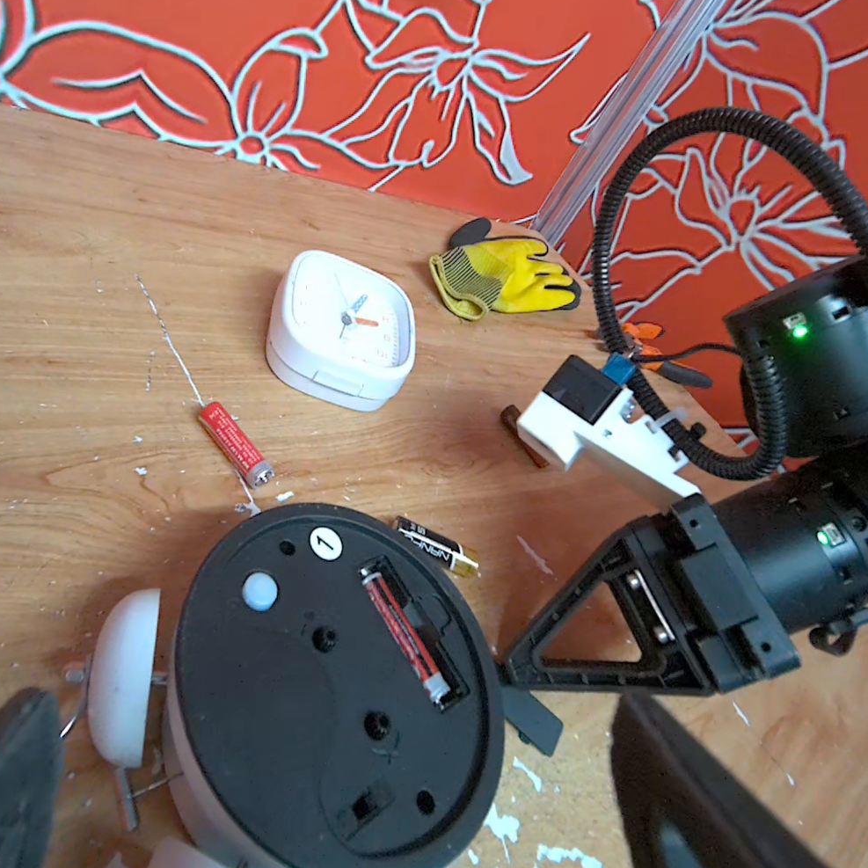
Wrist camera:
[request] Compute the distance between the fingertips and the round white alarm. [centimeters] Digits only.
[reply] 30.0
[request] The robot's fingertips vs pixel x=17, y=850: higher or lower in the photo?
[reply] higher
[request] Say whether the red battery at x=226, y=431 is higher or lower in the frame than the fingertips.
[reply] higher
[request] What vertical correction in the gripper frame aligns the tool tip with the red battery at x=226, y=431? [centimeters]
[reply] down 6.8
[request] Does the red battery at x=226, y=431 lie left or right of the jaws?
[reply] left
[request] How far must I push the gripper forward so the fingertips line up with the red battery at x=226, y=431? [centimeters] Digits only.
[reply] 19.8
